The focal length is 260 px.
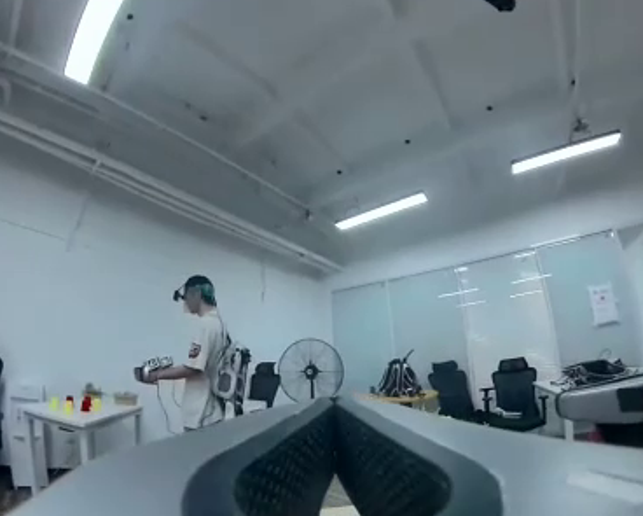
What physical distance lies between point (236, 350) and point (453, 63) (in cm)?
333.7

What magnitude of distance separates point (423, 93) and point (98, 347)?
4330 millimetres

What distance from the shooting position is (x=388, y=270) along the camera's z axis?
431.1 cm

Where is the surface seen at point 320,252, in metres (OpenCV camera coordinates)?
(-0.019, -0.102, 4.977)

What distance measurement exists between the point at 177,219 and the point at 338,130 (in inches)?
91.46

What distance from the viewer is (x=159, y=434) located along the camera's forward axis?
2.182 metres

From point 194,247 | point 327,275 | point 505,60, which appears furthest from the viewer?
point 327,275

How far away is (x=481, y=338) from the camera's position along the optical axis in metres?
3.106

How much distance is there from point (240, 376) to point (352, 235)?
382.3cm

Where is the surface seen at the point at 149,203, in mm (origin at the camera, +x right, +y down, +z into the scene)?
(-2060, -665, 2860)

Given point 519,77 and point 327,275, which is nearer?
point 519,77

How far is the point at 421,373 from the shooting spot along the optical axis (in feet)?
11.322

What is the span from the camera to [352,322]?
14.642ft

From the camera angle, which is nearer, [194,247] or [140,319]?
[140,319]

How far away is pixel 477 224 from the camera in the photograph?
3569 mm

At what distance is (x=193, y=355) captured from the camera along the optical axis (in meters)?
1.407

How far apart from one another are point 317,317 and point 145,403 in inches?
119.09

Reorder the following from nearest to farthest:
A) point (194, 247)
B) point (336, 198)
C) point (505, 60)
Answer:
point (505, 60), point (194, 247), point (336, 198)

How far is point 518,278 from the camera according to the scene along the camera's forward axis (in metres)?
3.027

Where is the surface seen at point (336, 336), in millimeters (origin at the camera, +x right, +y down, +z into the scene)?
(258, 1412, 4574)

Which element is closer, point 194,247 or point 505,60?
point 505,60

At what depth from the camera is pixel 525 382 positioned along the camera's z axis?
230.3cm

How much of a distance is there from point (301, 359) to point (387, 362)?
1.534 m
